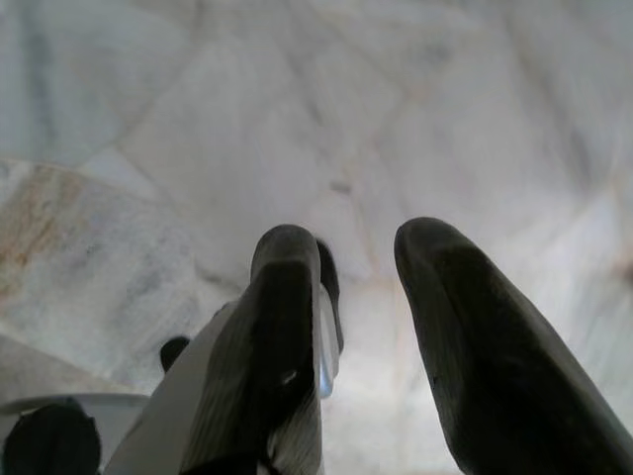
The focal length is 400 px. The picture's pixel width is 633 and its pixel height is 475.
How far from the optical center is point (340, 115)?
64.4cm

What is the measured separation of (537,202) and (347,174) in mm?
303

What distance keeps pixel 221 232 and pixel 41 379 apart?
41.5 cm

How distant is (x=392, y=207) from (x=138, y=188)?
0.423m

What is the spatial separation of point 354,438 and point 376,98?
56.1cm

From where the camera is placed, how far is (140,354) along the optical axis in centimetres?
67.1

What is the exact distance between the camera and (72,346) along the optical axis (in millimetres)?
682

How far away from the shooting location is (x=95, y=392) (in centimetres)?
67.9

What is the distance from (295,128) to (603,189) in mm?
496

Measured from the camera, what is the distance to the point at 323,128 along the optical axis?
2.118 ft

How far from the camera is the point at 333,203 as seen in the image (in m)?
0.645

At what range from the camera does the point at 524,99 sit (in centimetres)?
62.5

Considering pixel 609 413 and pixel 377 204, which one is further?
pixel 377 204

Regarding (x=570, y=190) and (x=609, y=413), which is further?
(x=570, y=190)

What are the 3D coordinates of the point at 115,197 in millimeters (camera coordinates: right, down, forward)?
(-343, -62, 670)

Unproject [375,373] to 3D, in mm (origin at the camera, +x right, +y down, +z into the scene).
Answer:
(95, 228, 650)

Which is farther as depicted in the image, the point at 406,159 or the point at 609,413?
the point at 406,159

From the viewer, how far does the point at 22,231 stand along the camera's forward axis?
2.254ft

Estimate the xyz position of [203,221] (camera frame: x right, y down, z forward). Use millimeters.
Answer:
(-189, -21, 658)

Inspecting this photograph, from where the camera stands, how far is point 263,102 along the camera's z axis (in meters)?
0.652

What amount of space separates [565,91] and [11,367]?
40.85 inches
